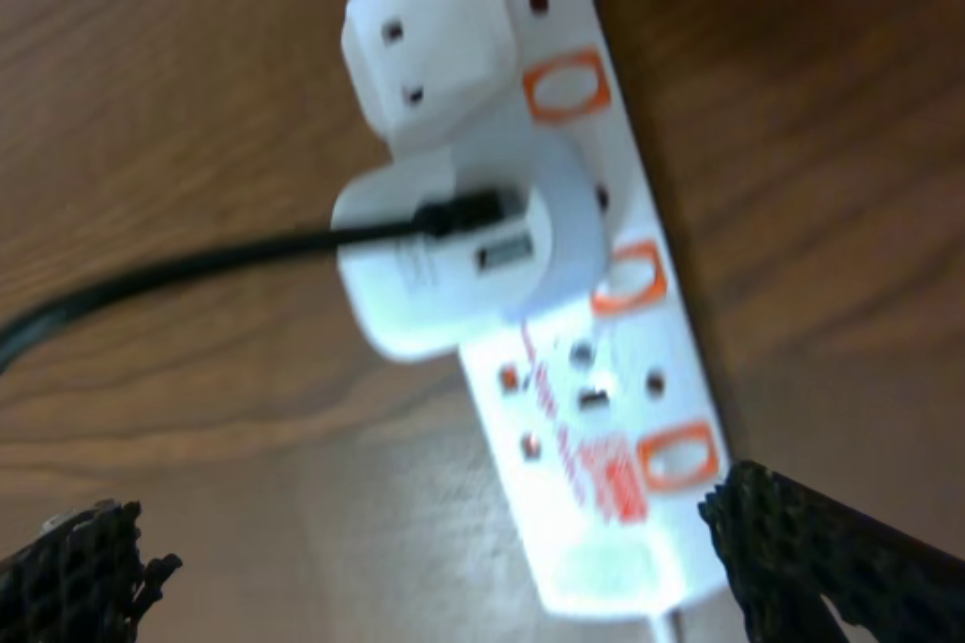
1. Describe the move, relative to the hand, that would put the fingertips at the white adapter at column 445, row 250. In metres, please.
Right by 0.01 meters, up by 0.03 meters and forward by 0.06 meters
